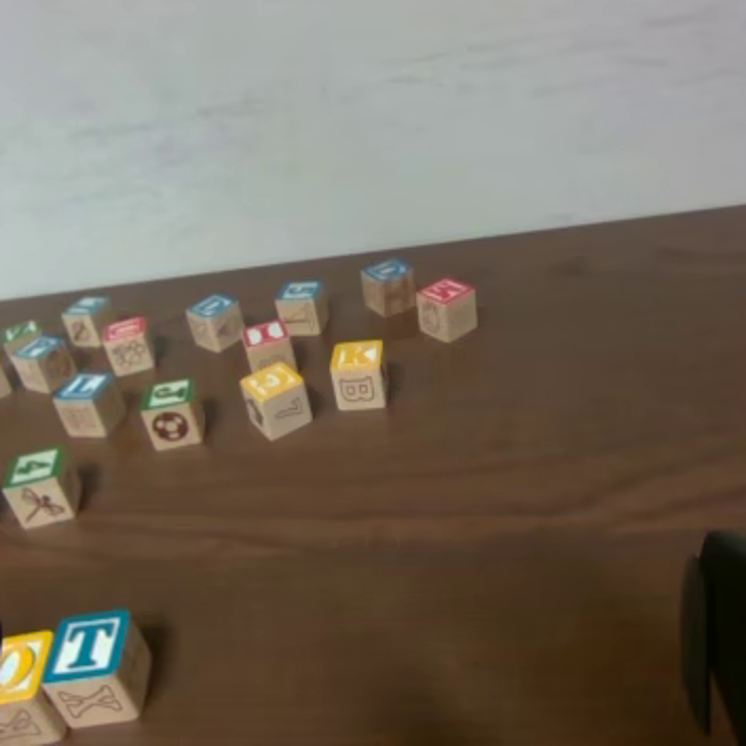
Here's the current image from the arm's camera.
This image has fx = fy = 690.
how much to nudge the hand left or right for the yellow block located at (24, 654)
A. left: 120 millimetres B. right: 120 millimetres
A.
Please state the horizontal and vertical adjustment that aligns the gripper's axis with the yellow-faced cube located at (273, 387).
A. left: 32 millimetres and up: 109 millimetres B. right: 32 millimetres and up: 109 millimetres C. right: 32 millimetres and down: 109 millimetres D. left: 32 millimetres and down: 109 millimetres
D.
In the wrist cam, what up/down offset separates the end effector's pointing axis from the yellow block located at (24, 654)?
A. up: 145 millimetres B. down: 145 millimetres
B.
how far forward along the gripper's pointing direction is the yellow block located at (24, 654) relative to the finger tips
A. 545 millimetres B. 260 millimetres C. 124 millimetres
C.
